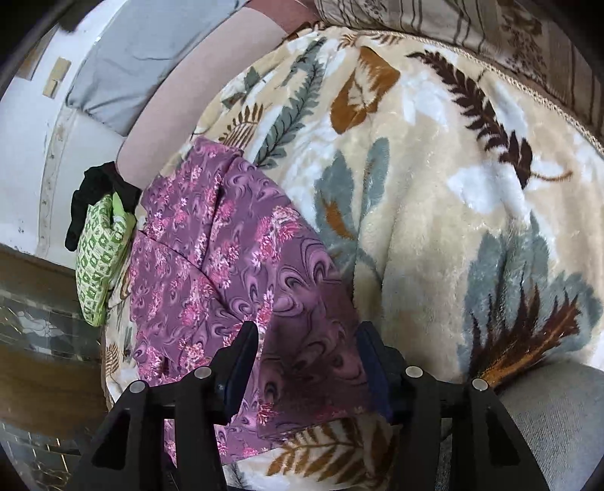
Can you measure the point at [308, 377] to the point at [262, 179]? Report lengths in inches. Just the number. 8
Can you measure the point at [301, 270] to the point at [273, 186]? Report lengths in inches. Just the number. 4
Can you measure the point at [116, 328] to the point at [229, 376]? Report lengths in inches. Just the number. 32
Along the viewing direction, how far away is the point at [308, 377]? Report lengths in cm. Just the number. 14
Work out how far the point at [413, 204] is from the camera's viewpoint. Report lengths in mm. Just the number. 134
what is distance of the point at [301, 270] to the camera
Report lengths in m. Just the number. 0.16
